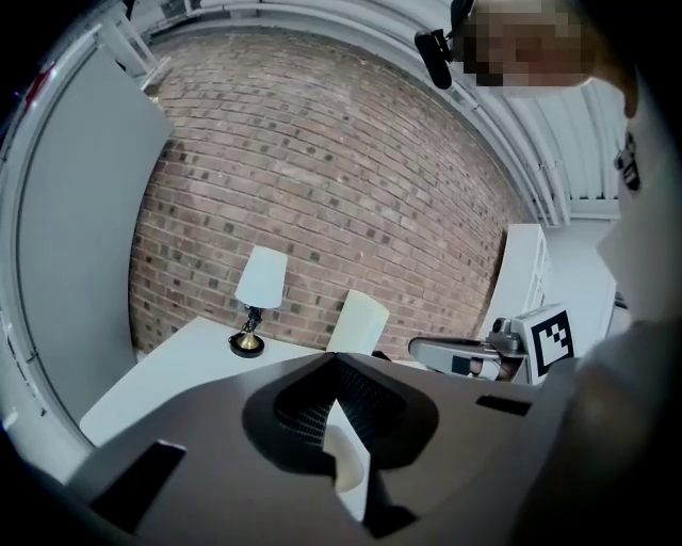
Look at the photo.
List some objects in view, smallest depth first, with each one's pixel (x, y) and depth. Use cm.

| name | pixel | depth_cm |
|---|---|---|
| white table lamp | [261, 284] | 47.0 |
| white table lamp | [361, 322] | 52.0 |

